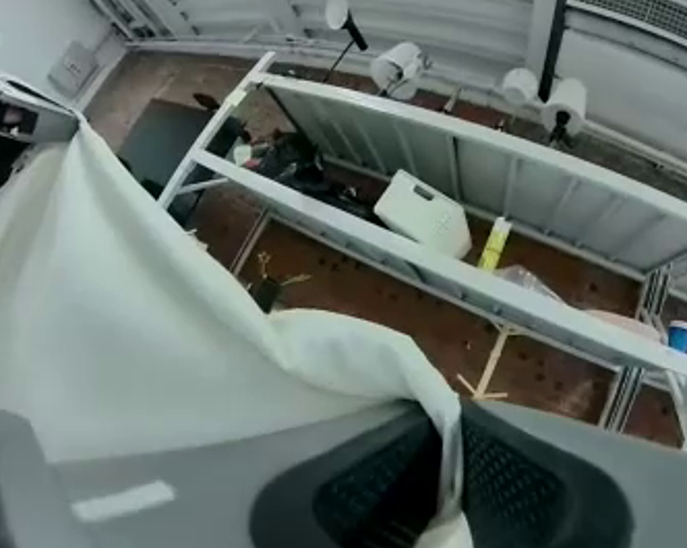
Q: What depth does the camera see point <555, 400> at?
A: 1.066 m
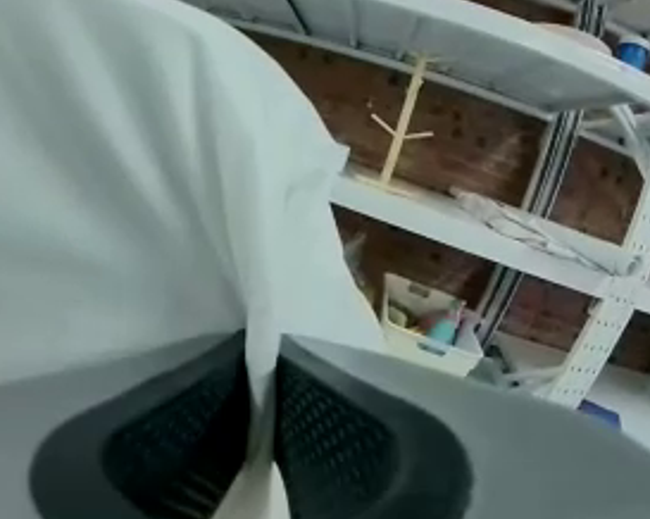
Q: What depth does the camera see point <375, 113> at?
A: 1.244 m
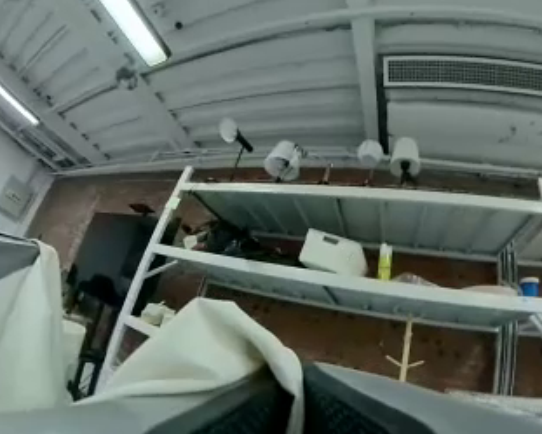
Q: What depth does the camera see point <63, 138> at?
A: 3.244 m
